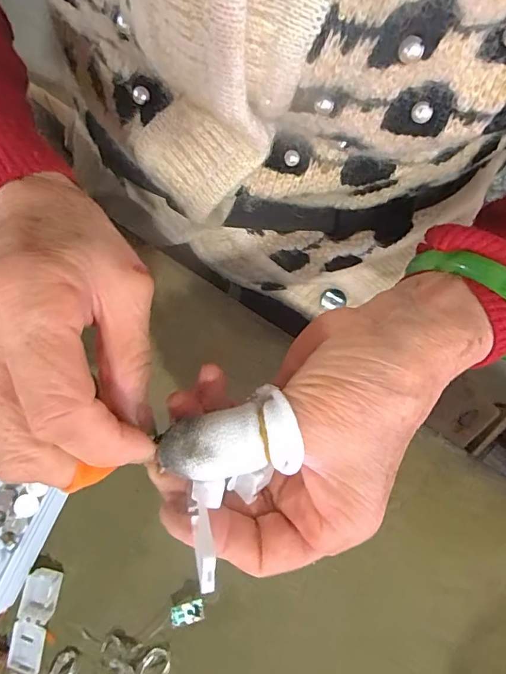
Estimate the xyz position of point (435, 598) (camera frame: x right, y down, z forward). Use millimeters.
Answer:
(104, 148, 268)

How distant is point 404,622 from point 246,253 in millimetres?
246

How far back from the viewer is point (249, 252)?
32.1cm

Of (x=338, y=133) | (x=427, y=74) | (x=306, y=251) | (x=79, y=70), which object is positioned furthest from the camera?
(x=306, y=251)

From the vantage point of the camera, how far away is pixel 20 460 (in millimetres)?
143

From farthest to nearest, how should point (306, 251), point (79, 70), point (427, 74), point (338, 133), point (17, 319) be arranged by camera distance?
1. point (306, 251)
2. point (79, 70)
3. point (338, 133)
4. point (427, 74)
5. point (17, 319)

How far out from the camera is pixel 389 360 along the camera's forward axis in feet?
0.549

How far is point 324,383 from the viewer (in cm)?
16.3

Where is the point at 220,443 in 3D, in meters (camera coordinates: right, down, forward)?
(-0.011, 0.037, 0.162)

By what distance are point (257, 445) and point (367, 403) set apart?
41mm

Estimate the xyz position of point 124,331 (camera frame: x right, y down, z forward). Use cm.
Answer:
(-4.8, -0.2, 16.9)

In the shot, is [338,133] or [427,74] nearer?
[427,74]

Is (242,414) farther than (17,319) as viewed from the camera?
Yes

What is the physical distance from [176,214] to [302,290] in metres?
0.124

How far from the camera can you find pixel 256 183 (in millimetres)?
233

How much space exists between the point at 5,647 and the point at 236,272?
0.277m

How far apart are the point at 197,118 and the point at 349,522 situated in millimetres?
192

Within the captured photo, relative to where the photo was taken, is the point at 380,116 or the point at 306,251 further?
the point at 306,251

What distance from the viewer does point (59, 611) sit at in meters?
0.277

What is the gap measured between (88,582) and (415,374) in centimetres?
23.7

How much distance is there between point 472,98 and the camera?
6.68 inches

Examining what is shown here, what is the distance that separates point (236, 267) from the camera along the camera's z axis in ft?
1.101

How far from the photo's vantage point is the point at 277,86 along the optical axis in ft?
0.536
